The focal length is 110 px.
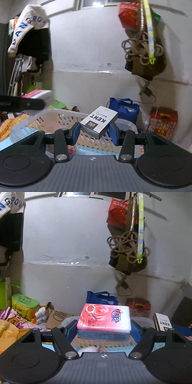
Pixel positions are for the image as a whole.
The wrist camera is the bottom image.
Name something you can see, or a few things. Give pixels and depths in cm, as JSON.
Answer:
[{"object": "tissues", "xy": [104, 320], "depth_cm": 13.5}]

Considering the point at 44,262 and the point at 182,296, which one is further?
the point at 182,296

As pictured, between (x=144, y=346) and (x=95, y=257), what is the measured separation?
897 mm

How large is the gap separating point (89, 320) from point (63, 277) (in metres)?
0.84

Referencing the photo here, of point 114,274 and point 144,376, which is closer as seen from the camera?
point 144,376

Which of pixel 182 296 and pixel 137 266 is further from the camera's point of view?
pixel 182 296

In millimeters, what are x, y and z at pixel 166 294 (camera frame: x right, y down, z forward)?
(756, 59, 1019)

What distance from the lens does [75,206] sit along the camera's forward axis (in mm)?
777

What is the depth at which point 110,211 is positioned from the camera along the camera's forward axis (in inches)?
25.31

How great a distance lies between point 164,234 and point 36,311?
57.33 inches

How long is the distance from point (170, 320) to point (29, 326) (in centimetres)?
146.6

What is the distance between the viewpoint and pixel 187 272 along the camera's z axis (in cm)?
96.4

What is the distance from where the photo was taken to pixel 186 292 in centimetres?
99.0

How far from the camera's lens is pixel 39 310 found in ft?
2.92

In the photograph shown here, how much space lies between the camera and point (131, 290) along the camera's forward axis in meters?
0.99

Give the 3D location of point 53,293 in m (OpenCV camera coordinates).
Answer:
(-0.389, 0.044, 0.950)

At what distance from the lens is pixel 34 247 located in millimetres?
845

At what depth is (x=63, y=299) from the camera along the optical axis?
0.97 meters
